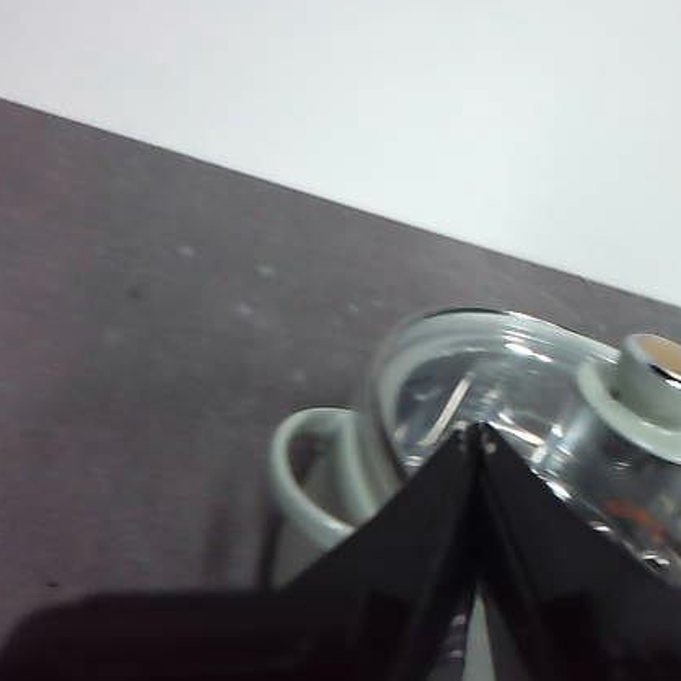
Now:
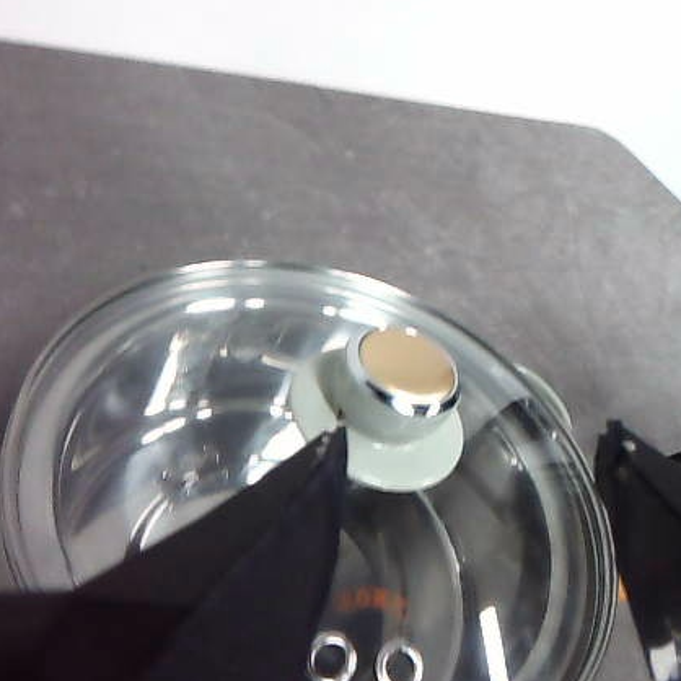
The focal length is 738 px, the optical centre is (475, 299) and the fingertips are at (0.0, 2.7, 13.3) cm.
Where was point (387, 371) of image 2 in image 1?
[661, 360]
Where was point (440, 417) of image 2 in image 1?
out of view
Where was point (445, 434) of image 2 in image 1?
out of view
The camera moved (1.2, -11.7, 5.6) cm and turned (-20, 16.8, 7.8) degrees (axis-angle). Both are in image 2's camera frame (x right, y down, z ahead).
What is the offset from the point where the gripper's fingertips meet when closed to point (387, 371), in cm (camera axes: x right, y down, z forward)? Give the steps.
Same point in image 1: (661, 360)
Lens distortion: small
Corrected for the turn = (661, 360) rotated by (20, -16.8, -7.8) degrees = (431, 87)
Parallax in y = 87 − 371 = -284 px
Pixels from centre = 87 − 299 = -212 px
Depth = (focal length × move down − pixels from centre × move ahead) ÷ parallax = (738 × (-11.7) − (-212) × 5.6) ÷ (-284) = (-8634.6 − (-1187.2)) ÷ (-284) = -7447.4 ÷ (-284) = 26.2 cm
Right of the camera = (x − centre x) × depth ÷ focal length = (387 − 475) × 26.2 ÷ 738 = -3.1 cm
Down from the camera = (y − centre y) × depth ÷ focal length = (371 − 299) × 26.2 ÷ 738 = 2.6 cm
Offset = (right, down, depth) − fingertips = (-3.1, 2.6, 26.2) − (0.0, 2.7, 13.3) = (-3.1, -0.1, 12.9) cm
Between the fingers? no
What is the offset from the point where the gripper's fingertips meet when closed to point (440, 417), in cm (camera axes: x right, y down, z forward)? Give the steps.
Same point in image 1: out of view, so can't triangulate
Depth by eye ≈ 26.7 cm
Right of the camera = (x − centre x) × depth ÷ focal length = (440 − 475) × 26.7 ÷ 738 = -1.3 cm
Down from the camera = (y − centre y) × depth ÷ focal length = (417 − 299) × 26.7 ÷ 738 = 4.3 cm
Offset = (right, down, depth) − fingertips = (-1.3, 4.3, 26.7) − (0.0, 2.7, 13.3) = (-1.3, 1.6, 13.4) cm
Between the fingers? no
